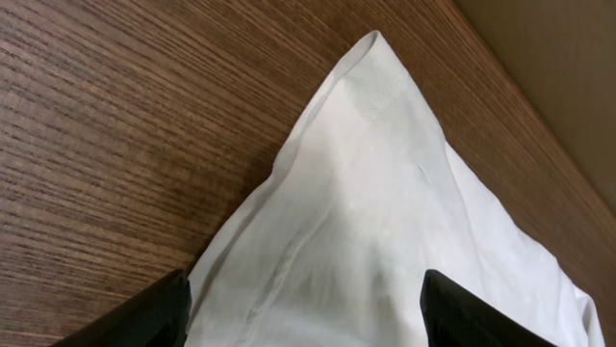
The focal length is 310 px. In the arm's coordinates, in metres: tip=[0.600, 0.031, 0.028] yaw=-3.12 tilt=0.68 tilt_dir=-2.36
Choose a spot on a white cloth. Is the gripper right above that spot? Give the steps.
White cloth: at (371, 210)
Spot straight below the gripper: (262, 257)
Error right in the picture ≈ 0.054 m
Error up in the picture ≈ 0.016 m
Picture right, in the arm's axes = (cos(yaw), sin(yaw)) = (cos(-3.12), sin(-3.12)) = (-1.000, -0.022)
Picture up, in the arm's axes = (-sin(yaw), cos(yaw)) = (0.022, -1.000)
Move = error right × picture right + error up × picture up = 0.054 × (-1.000, -0.022) + 0.016 × (0.022, -1.000) = (-0.054, -0.017) m
Goal = tip + move = (0.600, 0.031) + (-0.054, -0.017) = (0.546, 0.014) m
Length of the move = √((-0.054)² + (-0.017)²) = 0.057 m
Lined up (within 0.02 m)? 0.057 ≥ 0.02, so no
